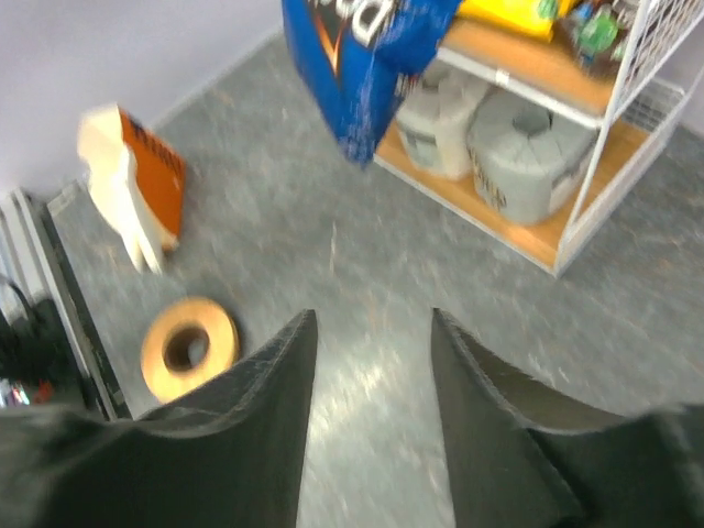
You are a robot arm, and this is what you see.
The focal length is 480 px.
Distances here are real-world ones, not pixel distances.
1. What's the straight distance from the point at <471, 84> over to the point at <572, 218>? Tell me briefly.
Straight line: 16.0 centimeters.
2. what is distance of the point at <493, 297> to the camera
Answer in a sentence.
I'd say 49.7 centimeters.
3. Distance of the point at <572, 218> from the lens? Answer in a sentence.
Its depth is about 40.2 centimeters.
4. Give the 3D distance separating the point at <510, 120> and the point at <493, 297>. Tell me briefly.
Around 18.2 centimeters, point to point.
